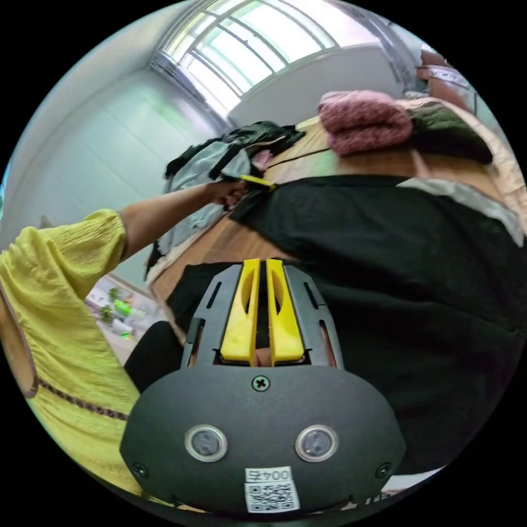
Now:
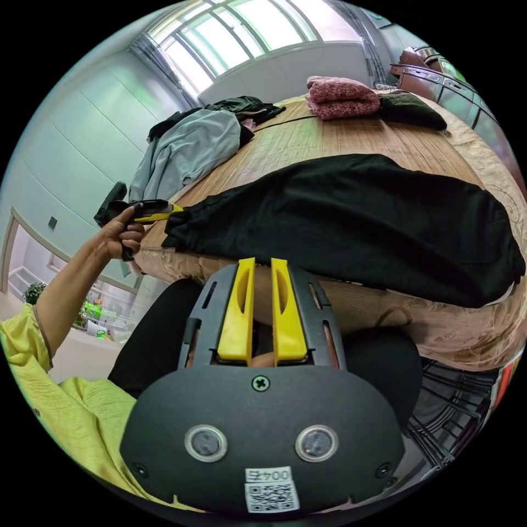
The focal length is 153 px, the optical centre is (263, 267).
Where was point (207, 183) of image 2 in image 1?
[212, 237]
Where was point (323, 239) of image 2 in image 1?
hidden
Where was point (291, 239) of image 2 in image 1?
hidden
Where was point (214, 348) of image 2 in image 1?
on the gripper
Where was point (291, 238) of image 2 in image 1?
hidden
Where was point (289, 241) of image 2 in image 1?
hidden
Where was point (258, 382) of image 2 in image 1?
on the gripper
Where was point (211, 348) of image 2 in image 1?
on the gripper
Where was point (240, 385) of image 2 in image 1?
on the gripper
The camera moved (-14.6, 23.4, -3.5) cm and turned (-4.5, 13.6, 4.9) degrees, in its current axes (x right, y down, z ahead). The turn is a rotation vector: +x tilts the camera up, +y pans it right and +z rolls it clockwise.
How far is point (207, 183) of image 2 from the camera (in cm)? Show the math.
Same point in image 1: (212, 237)
Lens distortion: too large to triangulate
Depth ≈ 63.7 cm
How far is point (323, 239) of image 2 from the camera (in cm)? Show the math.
Same point in image 1: hidden, so can't triangulate
Depth ≈ 25.0 cm
